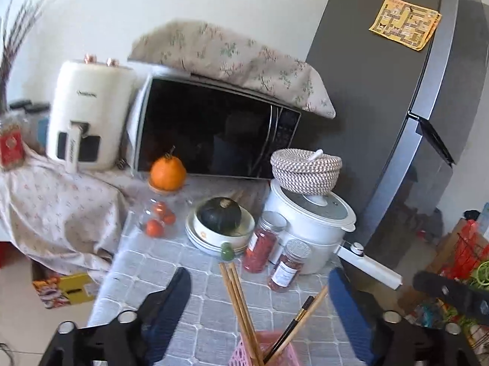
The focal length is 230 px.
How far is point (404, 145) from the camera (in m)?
0.567
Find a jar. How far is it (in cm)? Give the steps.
Pixel: (264, 237)
Edge pixels: (251, 236), (273, 247)
Size in the image = √((273 − 251)² + (247 − 236)²) = 25 px
Physical size ≈ 5.4 cm
Distance = focal length × physical size ÷ size in the image = 230 × 5.4 ÷ 25 = 49.7 cm
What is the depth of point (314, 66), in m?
0.823
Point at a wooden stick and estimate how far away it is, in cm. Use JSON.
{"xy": [320, 296], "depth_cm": 30.7}
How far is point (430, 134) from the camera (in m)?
0.568
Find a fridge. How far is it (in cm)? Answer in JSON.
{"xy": [406, 105], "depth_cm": 54.1}
